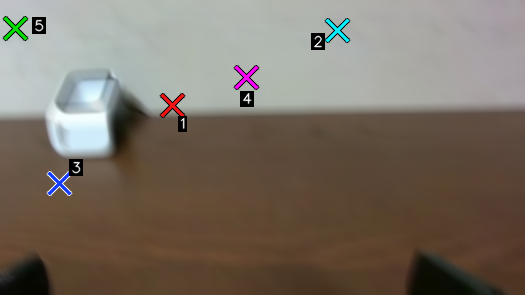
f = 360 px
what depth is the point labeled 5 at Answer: roughly 20.7 inches
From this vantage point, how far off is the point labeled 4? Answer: roughly 22.5 inches
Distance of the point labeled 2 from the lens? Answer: roughly 21.4 inches
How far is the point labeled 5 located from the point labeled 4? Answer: roughly 14.8 inches
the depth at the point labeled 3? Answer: roughly 16.2 inches
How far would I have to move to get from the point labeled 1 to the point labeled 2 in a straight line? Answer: roughly 11.2 inches
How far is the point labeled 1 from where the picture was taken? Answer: roughly 23.2 inches
